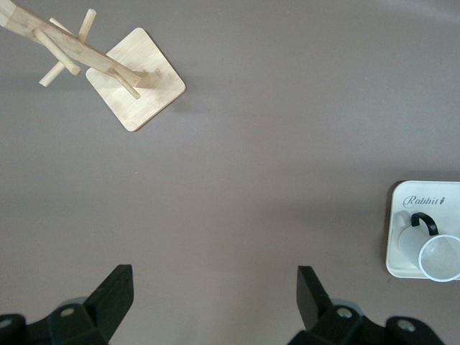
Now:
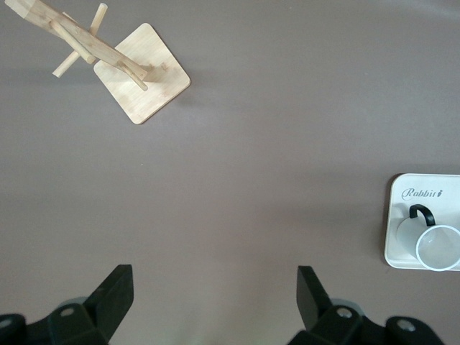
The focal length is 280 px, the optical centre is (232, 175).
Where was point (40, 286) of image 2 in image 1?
[33, 298]
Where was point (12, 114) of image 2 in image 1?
[2, 122]
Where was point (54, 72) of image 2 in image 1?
[40, 82]
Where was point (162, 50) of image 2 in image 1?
[156, 55]
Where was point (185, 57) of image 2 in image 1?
[180, 63]
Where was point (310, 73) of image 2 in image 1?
[309, 78]
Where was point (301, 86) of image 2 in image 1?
[299, 92]
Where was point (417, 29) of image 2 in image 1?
[418, 32]
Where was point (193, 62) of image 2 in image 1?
[188, 67]
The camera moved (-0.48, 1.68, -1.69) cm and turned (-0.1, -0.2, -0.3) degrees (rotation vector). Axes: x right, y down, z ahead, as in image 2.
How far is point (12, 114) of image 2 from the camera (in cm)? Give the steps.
Match in image 1: (2, 122)
Lens distortion: small
Corrected for the turn = (2, 122) rotated by (0.1, 0.2, 0.3) degrees = (4, 120)
Shift in x = 4 − 12 = -8 px, too small to triangulate
Estimated depth ≈ 64.6 cm
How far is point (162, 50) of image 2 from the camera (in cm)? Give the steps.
Match in image 1: (156, 55)
Lens distortion: small
Corrected for the turn = (156, 55) rotated by (0.1, 0.2, 0.3) degrees = (158, 54)
Shift in x = 158 − 162 = -4 px, too small to triangulate
Estimated depth ≈ 60.0 cm
